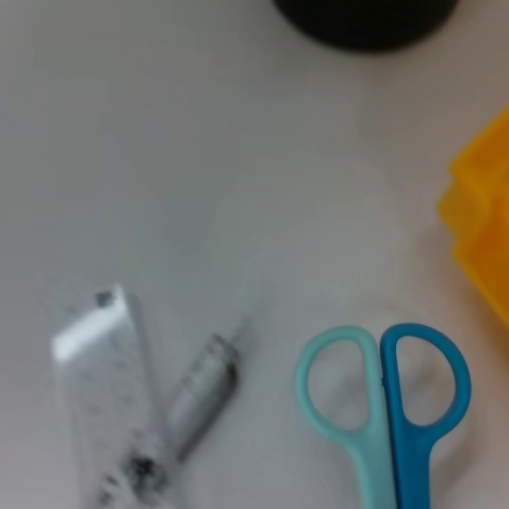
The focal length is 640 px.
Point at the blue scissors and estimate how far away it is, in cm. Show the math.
Pixel: (390, 449)
Opposite edges: (305, 416), (463, 416)
Size in pixels = 463 − 305 = 158 px
Actual size ≈ 4.7 cm
Depth = focal length × actual size ÷ size in pixels = 640 × 4.7 ÷ 158 = 19.0 cm
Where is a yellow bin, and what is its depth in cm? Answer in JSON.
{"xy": [508, 208], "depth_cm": 18.4}
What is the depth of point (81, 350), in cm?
21.8
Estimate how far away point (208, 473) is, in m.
0.209
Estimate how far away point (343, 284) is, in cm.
22.8
